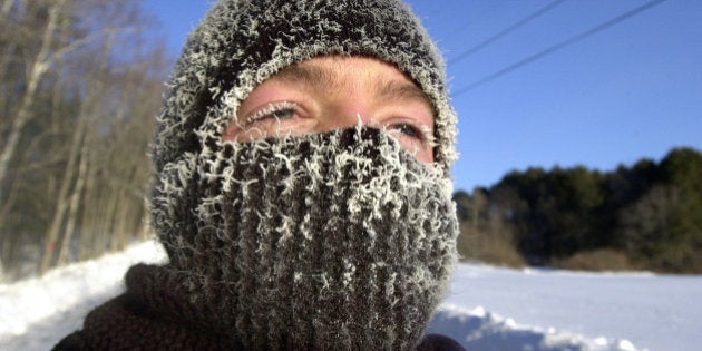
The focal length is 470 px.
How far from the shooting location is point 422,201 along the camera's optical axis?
3.37 ft

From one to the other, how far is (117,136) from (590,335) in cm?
1886

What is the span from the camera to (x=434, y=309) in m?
1.08

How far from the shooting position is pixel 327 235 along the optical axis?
94 cm

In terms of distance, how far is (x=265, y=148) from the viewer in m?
1.05

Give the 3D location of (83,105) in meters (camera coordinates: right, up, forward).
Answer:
(-8.26, 2.16, 14.36)

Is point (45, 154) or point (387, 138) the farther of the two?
point (45, 154)

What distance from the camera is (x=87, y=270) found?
13070mm

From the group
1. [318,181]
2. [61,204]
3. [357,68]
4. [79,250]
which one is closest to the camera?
[318,181]

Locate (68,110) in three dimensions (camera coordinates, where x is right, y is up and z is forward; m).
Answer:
(-8.85, 2.02, 14.59)

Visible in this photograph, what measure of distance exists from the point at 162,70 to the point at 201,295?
18584 millimetres

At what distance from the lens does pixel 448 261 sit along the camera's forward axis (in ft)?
3.67

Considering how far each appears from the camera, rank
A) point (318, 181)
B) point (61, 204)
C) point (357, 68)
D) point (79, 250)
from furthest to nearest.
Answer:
1. point (79, 250)
2. point (61, 204)
3. point (357, 68)
4. point (318, 181)

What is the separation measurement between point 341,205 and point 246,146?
28 centimetres

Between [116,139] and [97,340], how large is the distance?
777 inches

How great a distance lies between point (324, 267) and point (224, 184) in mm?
288

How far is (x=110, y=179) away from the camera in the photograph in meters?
21.5

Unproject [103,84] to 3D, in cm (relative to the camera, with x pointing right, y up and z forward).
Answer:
(-768, 283, 1444)

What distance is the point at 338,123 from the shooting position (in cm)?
113

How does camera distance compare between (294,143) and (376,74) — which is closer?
(294,143)

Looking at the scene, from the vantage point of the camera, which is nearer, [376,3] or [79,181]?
[376,3]

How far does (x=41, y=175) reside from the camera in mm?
16844

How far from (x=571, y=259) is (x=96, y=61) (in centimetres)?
2344
